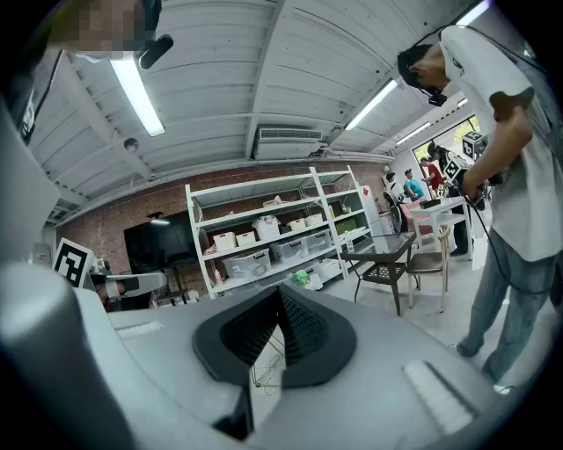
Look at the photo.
Query: Of pixel (x=340, y=234) and pixel (x=188, y=212), which one is farther from the camera?
Result: pixel (x=340, y=234)
Query: Let me know the depth of pixel (x=338, y=133).
Result: 2.47 metres
Query: Estimate the distance that separates pixel (x=338, y=133) and pixel (x=304, y=250).
Result: 2.60 metres
Query: Give an estimate of the distance between pixel (x=332, y=245) and pixel (x=340, y=234).
Result: 0.51 metres
Query: How far off is pixel (x=288, y=113) from whoever took this picture?
Result: 1.89 metres
